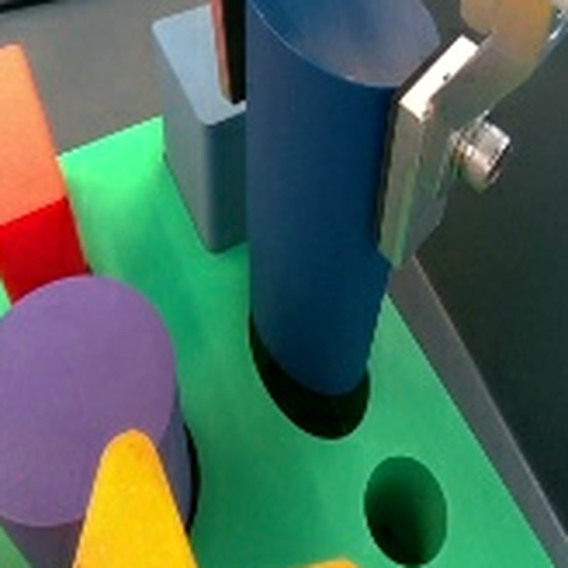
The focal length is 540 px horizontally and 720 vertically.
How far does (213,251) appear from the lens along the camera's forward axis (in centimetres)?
21.3

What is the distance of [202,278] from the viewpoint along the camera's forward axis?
210 millimetres

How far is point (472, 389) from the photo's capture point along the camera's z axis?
251 millimetres

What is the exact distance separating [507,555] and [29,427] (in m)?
0.139

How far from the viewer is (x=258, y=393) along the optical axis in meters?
0.189

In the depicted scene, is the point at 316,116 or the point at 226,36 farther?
the point at 226,36

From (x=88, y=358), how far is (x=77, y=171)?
0.384 feet

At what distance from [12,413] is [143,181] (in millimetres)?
119

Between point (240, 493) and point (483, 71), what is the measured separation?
118mm

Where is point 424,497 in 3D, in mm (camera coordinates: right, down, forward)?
(48, 54, 185)

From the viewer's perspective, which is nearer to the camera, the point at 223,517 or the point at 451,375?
the point at 223,517

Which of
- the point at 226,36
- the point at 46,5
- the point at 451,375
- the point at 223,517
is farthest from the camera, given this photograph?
the point at 46,5

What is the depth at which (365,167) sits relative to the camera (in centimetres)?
12.7

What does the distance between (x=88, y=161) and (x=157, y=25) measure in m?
0.060

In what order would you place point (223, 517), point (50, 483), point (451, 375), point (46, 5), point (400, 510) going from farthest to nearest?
point (46, 5)
point (451, 375)
point (400, 510)
point (223, 517)
point (50, 483)

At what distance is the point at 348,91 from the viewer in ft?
0.377

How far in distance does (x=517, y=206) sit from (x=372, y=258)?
0.114m

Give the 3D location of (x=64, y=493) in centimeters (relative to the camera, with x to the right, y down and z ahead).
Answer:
(-4.7, 3.4, 11.9)

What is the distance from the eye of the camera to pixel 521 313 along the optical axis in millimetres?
234

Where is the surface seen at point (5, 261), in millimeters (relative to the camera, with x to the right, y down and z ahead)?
(-81, -5, 158)

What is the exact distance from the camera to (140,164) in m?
0.235

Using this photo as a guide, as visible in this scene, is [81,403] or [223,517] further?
[223,517]

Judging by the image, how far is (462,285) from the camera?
261 mm
